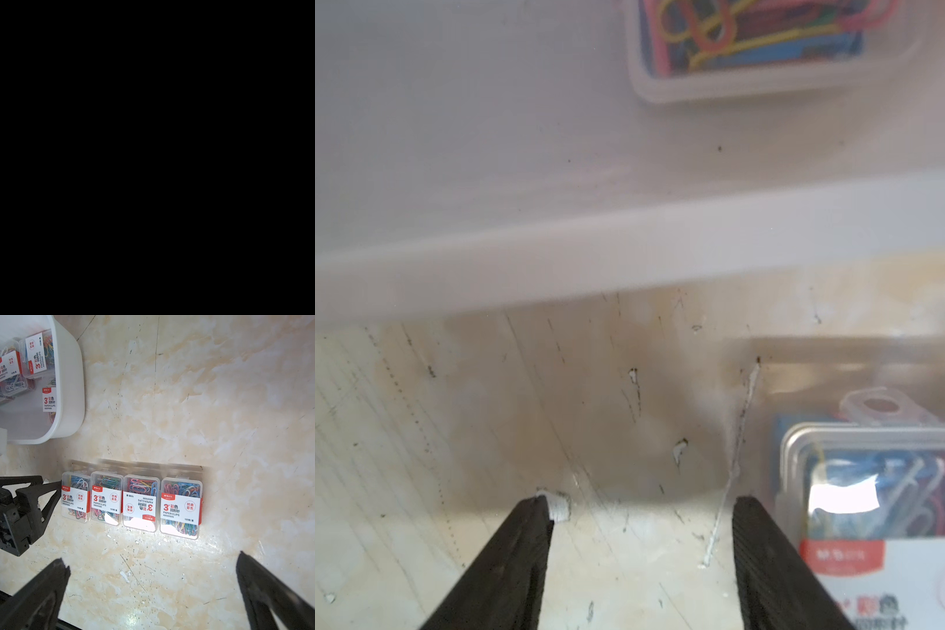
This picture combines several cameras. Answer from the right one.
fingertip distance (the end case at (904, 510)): 5.9 centimetres.
